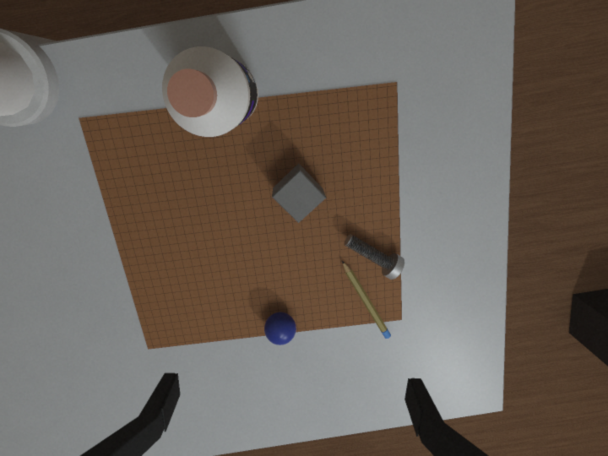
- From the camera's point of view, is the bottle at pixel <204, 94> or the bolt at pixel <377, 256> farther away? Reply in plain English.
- Of the bolt at pixel <377, 256> and the bottle at pixel <204, 94>, the camera is farther from the bolt.
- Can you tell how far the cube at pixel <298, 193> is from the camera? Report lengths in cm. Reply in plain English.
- Measured from the camera, the cube at pixel <298, 193> is 39.2cm away.
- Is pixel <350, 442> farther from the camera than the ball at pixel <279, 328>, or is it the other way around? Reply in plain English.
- Given pixel <350, 442> and the ball at pixel <279, 328>, the farther one from the lens is pixel <350, 442>.
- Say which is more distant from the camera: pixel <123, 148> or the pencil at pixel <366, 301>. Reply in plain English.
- Checking pixel <123, 148> against the pencil at pixel <366, 301>, the farther from the camera turns out to be the pencil at pixel <366, 301>.
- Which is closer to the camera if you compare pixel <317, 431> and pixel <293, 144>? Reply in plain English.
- In the depth comparison of pixel <317, 431> and pixel <293, 144>, the closer one is pixel <293, 144>.
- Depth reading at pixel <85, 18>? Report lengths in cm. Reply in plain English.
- The estimated depth of pixel <85, 18> from the camera is 90.3cm.
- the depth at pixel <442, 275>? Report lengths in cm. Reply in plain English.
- Measured from the camera, pixel <442, 275> is 48.0cm away.
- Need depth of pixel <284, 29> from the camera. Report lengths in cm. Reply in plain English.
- The z-distance from the camera to pixel <284, 29> is 37.8cm.
